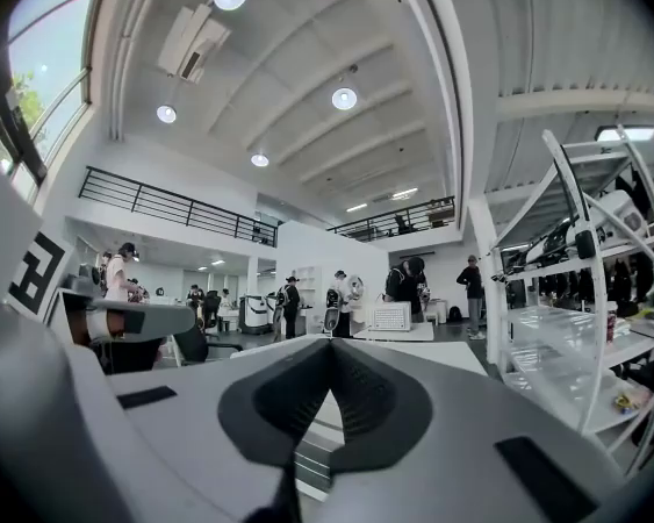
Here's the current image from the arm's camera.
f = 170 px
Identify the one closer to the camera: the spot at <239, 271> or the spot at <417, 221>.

Checking the spot at <239, 271> against the spot at <417, 221>, the one with less depth is the spot at <417, 221>.

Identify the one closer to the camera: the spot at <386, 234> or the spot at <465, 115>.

Checking the spot at <386, 234> against the spot at <465, 115>, the one with less depth is the spot at <465, 115>.

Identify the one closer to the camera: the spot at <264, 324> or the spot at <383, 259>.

Checking the spot at <264, 324> against the spot at <383, 259>, the one with less depth is the spot at <383, 259>.

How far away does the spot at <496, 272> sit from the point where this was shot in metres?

From where the picture was taken, the spot at <496, 272> is about 1.74 m away.

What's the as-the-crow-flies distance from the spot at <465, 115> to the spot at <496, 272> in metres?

Measured point to point, the spot at <465, 115> and the spot at <496, 272> are 1.90 m apart.

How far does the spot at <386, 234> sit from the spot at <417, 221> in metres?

The vector from the spot at <417, 221> to the spot at <386, 234> has a length of 1.04 m.

